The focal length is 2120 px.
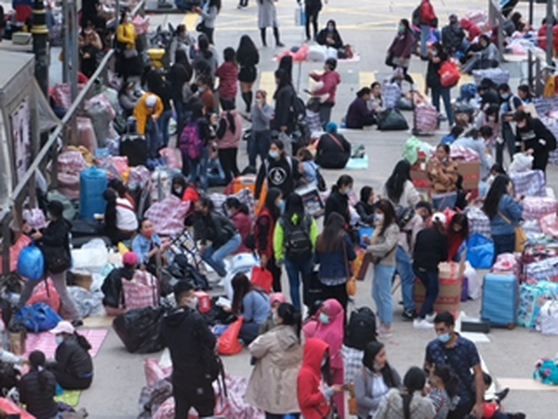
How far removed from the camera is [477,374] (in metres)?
16.6

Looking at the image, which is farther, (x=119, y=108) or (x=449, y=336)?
(x=119, y=108)

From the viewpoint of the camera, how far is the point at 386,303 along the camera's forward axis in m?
21.6

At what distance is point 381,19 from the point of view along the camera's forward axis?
4572cm

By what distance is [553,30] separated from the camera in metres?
34.9

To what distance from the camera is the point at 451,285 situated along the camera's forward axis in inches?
868

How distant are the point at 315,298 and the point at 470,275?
257 cm

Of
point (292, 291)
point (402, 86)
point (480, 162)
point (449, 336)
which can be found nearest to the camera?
point (449, 336)

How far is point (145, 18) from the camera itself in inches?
1723

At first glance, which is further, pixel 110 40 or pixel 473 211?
pixel 110 40

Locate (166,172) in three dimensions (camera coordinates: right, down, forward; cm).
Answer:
(-151, -49, 2839)

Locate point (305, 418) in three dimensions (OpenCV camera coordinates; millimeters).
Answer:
(200, 1592, 16198)

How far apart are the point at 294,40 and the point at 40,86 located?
1302 centimetres

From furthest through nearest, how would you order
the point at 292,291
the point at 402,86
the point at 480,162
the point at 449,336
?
the point at 402,86 > the point at 480,162 > the point at 292,291 > the point at 449,336

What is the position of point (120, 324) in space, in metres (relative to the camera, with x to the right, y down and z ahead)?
(-1.56, 1.13, 21.06)

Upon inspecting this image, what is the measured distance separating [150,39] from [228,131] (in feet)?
39.6

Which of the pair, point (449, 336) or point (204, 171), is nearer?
point (449, 336)

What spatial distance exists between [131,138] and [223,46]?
1210 centimetres

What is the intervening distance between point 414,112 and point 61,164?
7.35 metres

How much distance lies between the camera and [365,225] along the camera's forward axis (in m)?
23.8

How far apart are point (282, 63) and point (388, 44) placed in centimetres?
1013

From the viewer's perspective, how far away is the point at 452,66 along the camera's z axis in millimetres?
32598

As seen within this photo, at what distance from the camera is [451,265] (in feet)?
72.2
